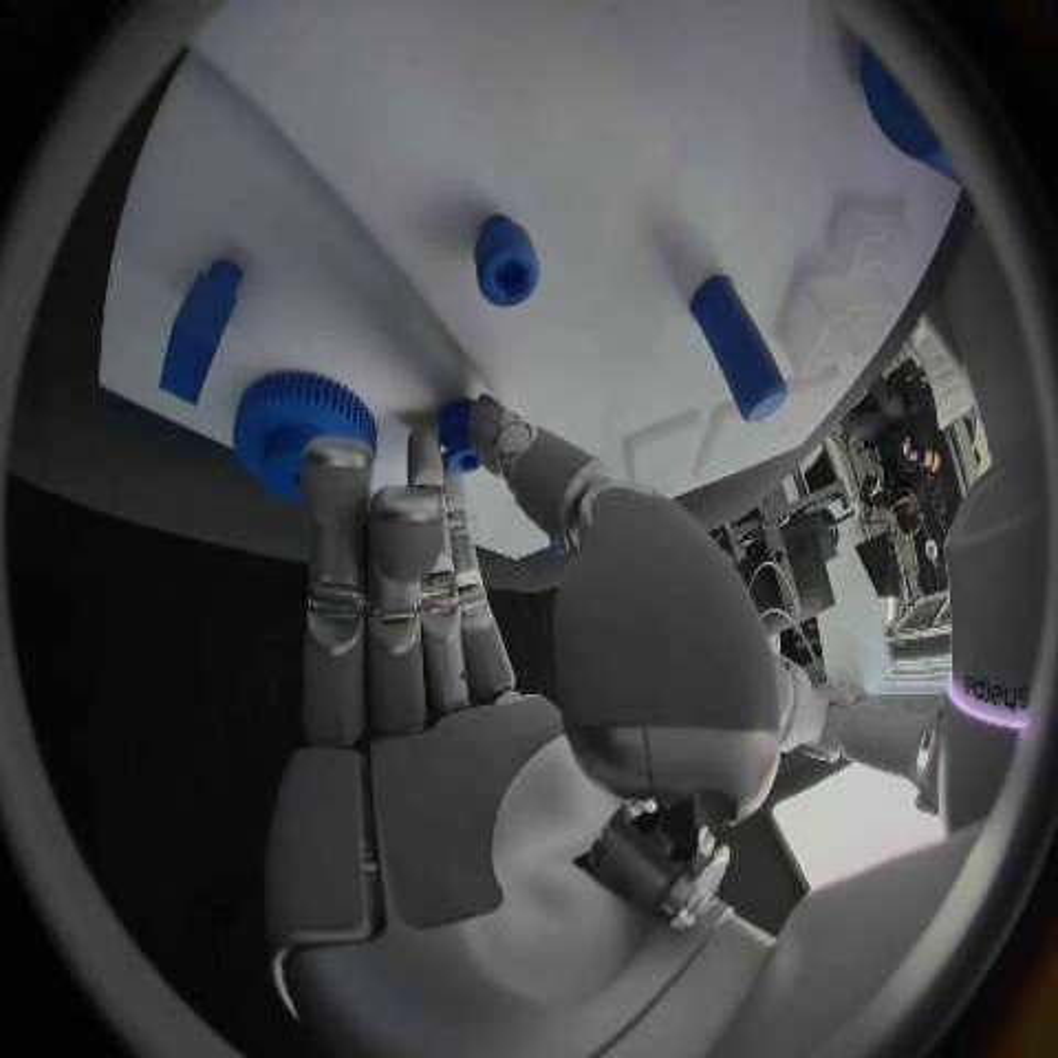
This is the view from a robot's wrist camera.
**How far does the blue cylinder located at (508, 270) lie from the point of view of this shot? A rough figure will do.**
approx. 6 cm

